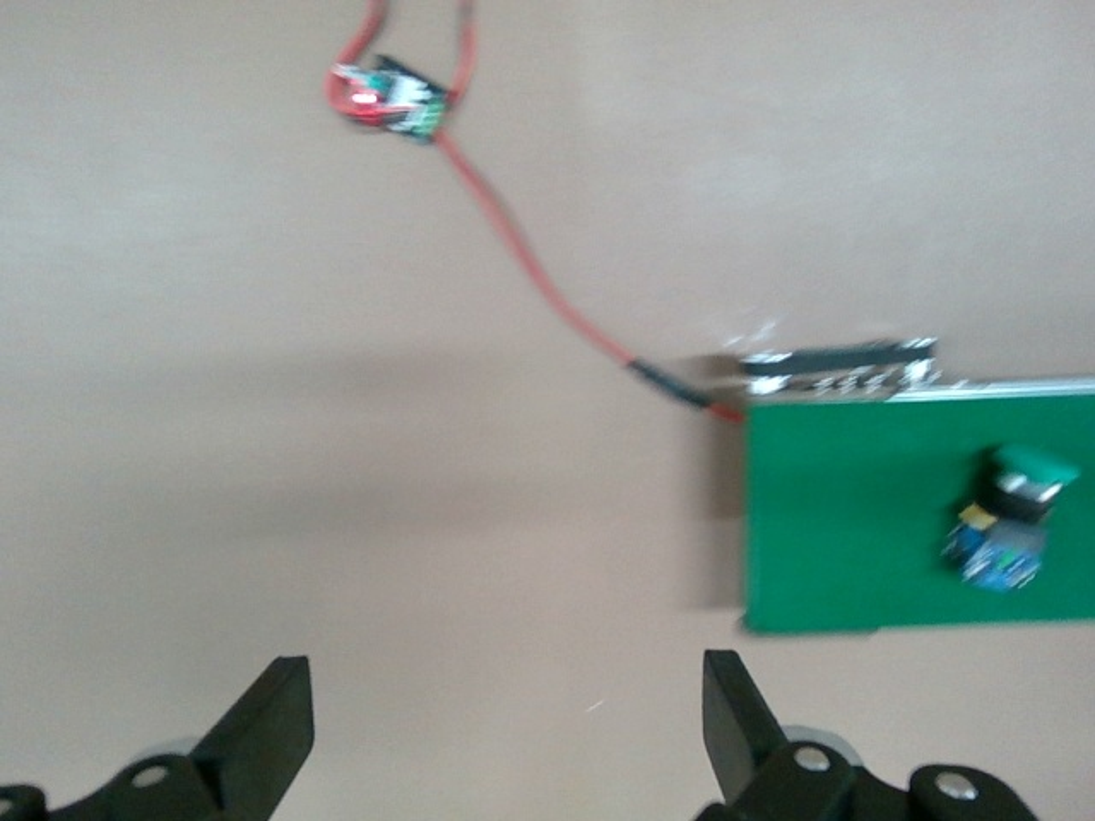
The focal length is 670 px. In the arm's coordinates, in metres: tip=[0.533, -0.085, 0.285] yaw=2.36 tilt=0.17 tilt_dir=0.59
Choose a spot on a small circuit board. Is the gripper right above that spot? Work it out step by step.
Small circuit board: at (389, 98)
Going straight down, the gripper lands at: (552, 398)
Error right in the picture ≈ -0.095 m
Error up in the picture ≈ 0.189 m
Picture right, in the arm's axes = (cos(yaw), sin(yaw)) = (cos(2.36), sin(2.36)) = (-0.710, 0.704)
Picture up, in the arm's axes = (-sin(yaw), cos(yaw)) = (-0.704, -0.710)
Move = error right × picture right + error up × picture up = -0.095 × (-0.710, 0.704) + 0.189 × (-0.704, -0.710) = (-0.066, -0.201) m
New position = tip + move = (0.533, -0.085) + (-0.066, -0.201) = (0.467, -0.286) m
Length of the move = √((-0.066)² + (-0.201)²) = 0.212 m
Lined up (within 0.02 m)? 0.212 ≥ 0.02, so no
